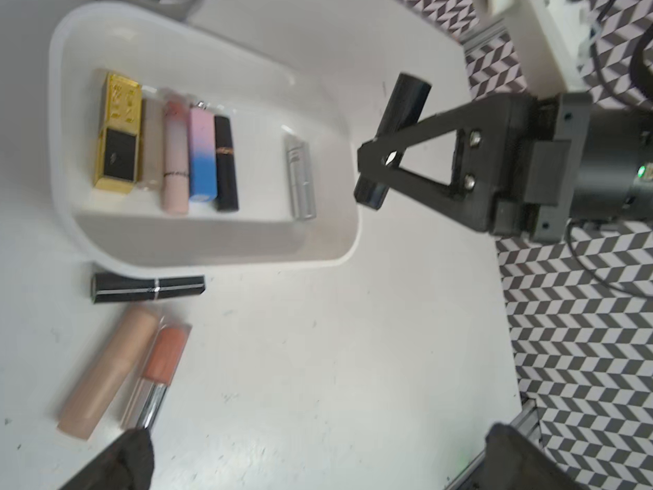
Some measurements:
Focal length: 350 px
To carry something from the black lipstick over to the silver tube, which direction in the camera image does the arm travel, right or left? Left.
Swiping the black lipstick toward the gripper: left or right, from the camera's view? Left.
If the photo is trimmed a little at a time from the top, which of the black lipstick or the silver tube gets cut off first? The black lipstick.
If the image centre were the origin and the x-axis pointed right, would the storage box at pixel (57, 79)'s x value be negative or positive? Negative.
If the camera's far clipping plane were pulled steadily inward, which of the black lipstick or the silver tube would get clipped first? The silver tube.
